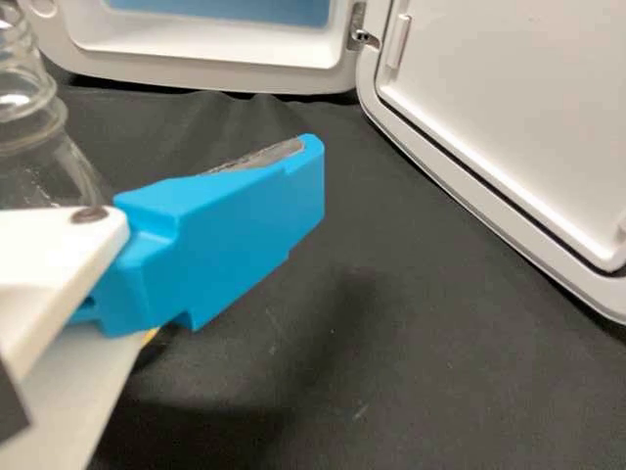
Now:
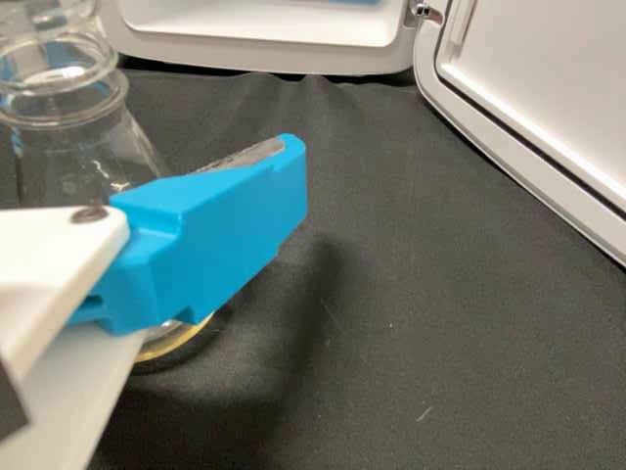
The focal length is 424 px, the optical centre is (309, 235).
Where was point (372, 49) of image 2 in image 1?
[318, 70]
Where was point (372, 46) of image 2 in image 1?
[318, 67]
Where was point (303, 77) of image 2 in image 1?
[253, 96]
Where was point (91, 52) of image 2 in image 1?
[32, 82]
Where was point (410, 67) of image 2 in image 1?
[353, 87]
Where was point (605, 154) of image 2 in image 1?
[521, 169]
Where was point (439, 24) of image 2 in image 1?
[377, 49]
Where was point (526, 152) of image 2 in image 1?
[455, 167]
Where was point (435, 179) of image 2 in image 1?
[376, 193]
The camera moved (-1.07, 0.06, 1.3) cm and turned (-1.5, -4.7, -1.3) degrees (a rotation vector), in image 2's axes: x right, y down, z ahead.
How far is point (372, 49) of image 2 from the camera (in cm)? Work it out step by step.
Match in image 1: (318, 70)
Lens distortion: small
With the camera's turn undone = (318, 70) rotated by (1.5, 4.7, 1.3) degrees = (357, 57)
Parallax in x = 357 - 372 = -15 px
Pixels from centre = 357 - 309 = 48 px
Depth = (focal length × move right - pixels from centre × move ahead) / parallax = (424 × (-1.07) - 48 × 1.3) / (-15) = (-453.68 - 62.4) / (-15) = -516.08 / (-15) = 34.4 cm
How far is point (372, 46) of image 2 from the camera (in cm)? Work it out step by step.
Match in image 1: (318, 67)
Lens distortion: small
With the camera's turn undone = (318, 67) rotated by (1.5, 4.7, 1.3) degrees = (357, 54)
Parallax in x = 357 - 372 = -15 px
Pixels from centre = 357 - 309 = 48 px
Depth = (focal length × move right - pixels from centre × move ahead) / parallax = (424 × (-1.07) - 48 × 1.3) / (-15) = (-453.68 - 62.4) / (-15) = -516.08 / (-15) = 34.4 cm
